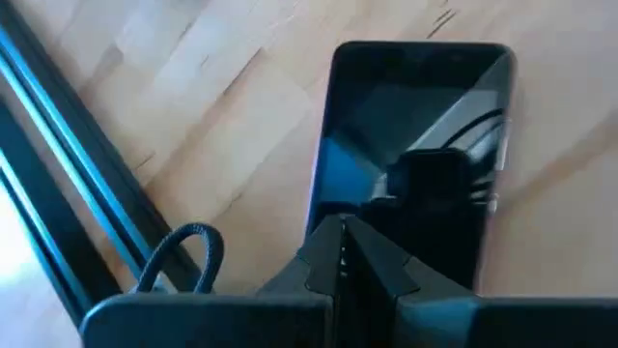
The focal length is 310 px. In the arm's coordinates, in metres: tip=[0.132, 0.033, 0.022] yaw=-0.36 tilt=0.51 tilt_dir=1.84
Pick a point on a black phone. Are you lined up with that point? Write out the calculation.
Black phone: pixel (415, 126)
Spot straight below the gripper: (360, 221)
Error right in the picture ≈ 0.027 m
Error up in the picture ≈ 0.042 m
Picture right, in the arm's axes = (cos(yaw), sin(yaw)) = (cos(-0.36), sin(-0.36)) = (0.936, -0.352)
Picture up, in the arm's axes = (-sin(yaw), cos(yaw)) = (0.352, 0.936)
Move = error right × picture right + error up × picture up = 0.027 × (0.936, -0.352) + 0.042 × (0.352, 0.936) = (0.040, 0.030) m
Goal = tip + move = (0.132, 0.033) + (0.040, 0.030) = (0.172, 0.063) m
Length of the move = √(0.040² + 0.030²) = 0.050 m
Lined up (within 0.02 m)? 0.050 ≥ 0.02, so no
